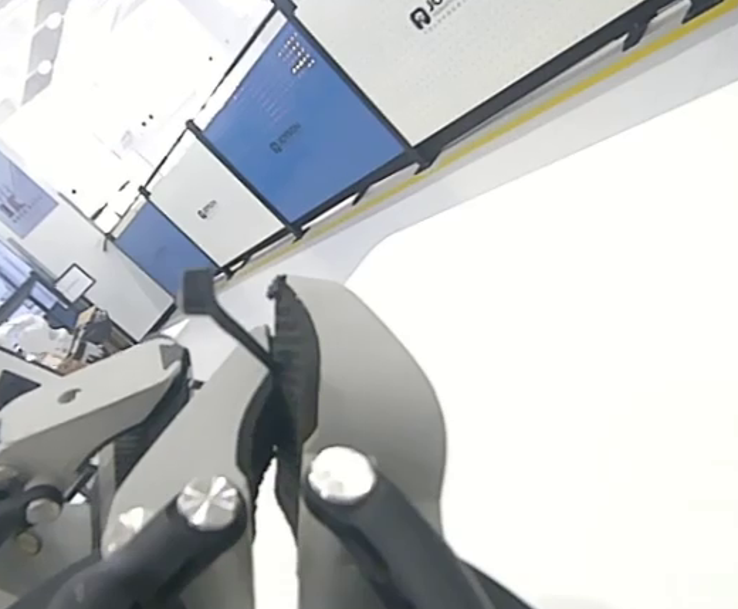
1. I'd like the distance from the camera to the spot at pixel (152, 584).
7.4 centimeters
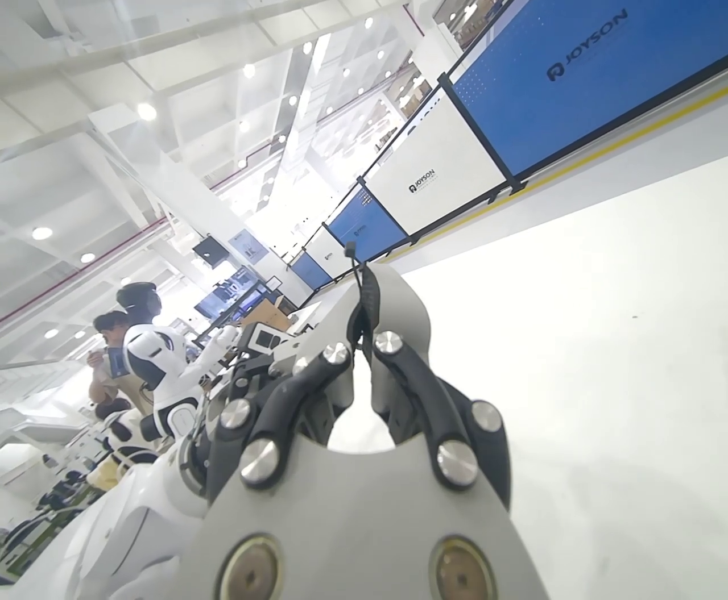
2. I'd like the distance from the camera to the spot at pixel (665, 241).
25.3 centimeters
